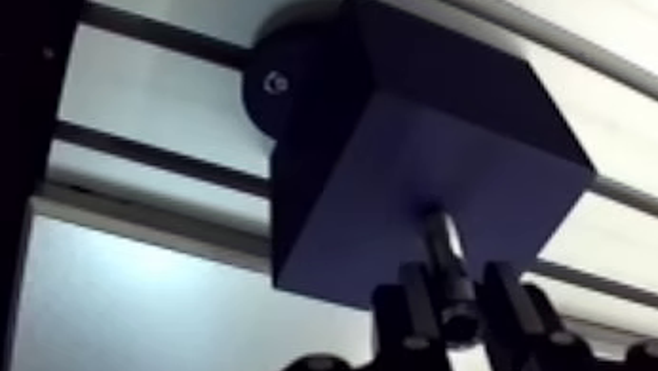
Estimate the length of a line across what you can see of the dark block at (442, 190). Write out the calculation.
True size ~ 9.4 cm
Edges: (285, 127), (550, 233)
Apparent size = sqrt((550 - 285)**2 + (233 - 127)**2) = 285 px
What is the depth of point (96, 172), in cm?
27.4
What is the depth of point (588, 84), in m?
0.266
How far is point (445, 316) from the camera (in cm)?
16.7
